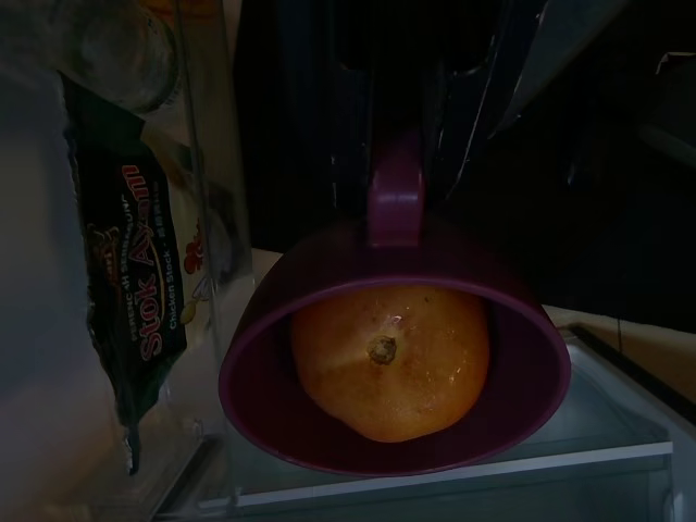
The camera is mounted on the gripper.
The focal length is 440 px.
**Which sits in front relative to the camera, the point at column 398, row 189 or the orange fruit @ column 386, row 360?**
point at column 398, row 189

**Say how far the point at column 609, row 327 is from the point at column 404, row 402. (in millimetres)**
748

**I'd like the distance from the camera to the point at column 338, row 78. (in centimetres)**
6

